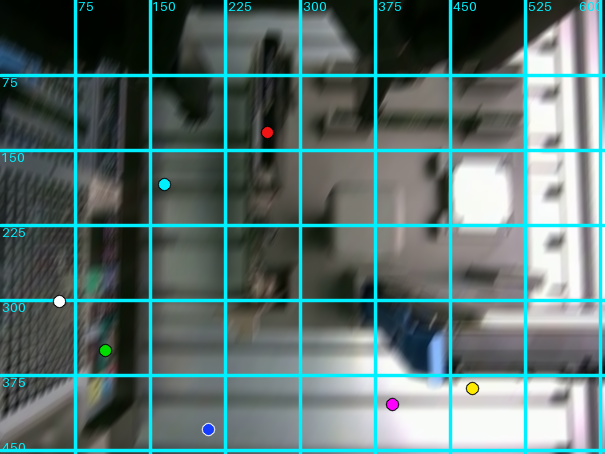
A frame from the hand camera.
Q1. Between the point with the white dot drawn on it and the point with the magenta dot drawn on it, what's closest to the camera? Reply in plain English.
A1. The nearer one is the point with the white dot drawn on it.

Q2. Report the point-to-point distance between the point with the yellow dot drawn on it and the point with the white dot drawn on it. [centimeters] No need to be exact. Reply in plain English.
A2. The distance is about 29 cm.

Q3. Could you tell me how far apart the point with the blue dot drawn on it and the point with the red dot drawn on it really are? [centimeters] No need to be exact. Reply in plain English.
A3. The distance is about 22 cm.

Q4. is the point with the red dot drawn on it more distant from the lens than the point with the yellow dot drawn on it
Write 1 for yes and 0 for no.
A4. 0

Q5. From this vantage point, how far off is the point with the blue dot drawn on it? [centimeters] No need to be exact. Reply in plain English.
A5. 28 cm.

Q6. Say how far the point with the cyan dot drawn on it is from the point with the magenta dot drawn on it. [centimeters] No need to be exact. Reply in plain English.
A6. About 24 cm, straight-line.

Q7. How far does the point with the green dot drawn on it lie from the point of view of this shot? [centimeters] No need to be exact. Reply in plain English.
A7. I'd estimate 25 cm.

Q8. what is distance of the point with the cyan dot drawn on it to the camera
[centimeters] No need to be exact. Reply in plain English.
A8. Somewhere near 29 cm.

